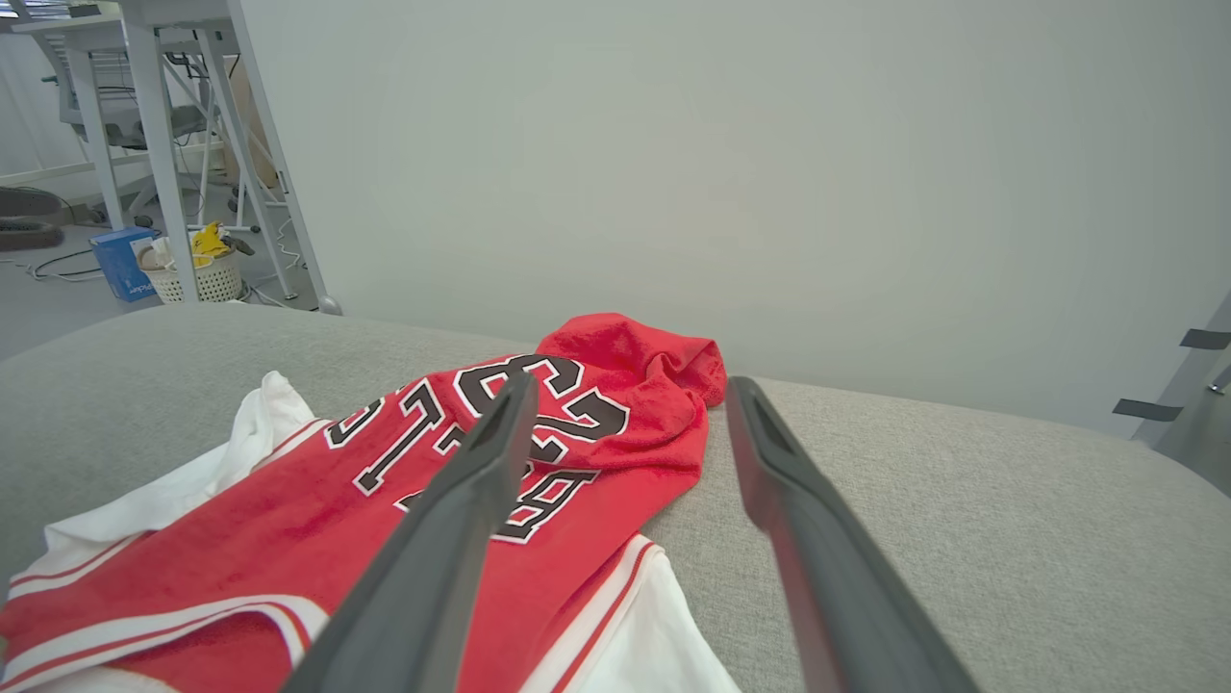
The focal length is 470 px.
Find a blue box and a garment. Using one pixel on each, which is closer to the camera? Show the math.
Blue box: at (117, 246), depth: about 138.5 cm
Garment: at (215, 593), depth: about 21.0 cm
Comparison: 21.0 < 138.5
Closer: garment
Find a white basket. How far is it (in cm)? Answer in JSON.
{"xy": [219, 285], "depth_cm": 134.3}
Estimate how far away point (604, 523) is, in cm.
23.6
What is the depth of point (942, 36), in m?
0.41
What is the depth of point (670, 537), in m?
0.25
